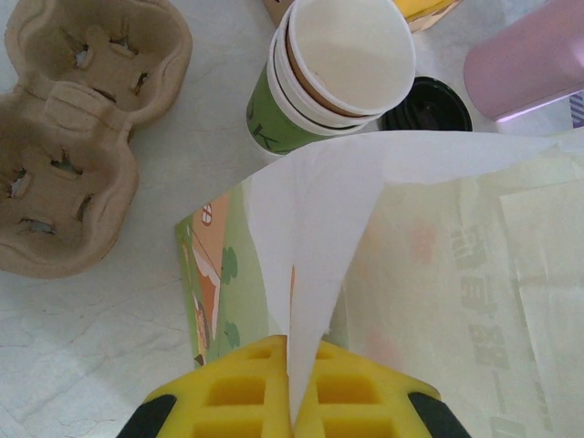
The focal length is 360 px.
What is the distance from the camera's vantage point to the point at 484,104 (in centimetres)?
44.6

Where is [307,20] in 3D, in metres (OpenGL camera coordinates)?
(0.012, 0.114, -0.203)

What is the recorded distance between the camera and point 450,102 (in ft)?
1.245

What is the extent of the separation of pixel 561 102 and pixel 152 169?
0.581m

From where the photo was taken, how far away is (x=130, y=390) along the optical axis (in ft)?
0.906

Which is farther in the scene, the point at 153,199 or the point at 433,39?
the point at 433,39

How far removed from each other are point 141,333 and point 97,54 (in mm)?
223

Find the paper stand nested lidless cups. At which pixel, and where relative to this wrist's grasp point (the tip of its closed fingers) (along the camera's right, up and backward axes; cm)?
(342, 64), offset (3.2, 12.6, -11.6)

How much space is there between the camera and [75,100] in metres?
0.230

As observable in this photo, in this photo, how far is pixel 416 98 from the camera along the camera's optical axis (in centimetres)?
37.0

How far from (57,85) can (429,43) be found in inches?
15.84

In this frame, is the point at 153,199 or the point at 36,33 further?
the point at 153,199

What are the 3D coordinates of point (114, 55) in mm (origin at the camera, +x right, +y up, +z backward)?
(-137, 131, -283)

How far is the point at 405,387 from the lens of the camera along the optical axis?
64 millimetres

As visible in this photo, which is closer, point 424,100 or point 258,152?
point 258,152

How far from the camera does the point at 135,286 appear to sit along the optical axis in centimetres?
28.5

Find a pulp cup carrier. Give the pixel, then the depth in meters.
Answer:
(78,137), 0.233 meters

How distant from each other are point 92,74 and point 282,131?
0.506ft

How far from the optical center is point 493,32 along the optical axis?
1.576 ft
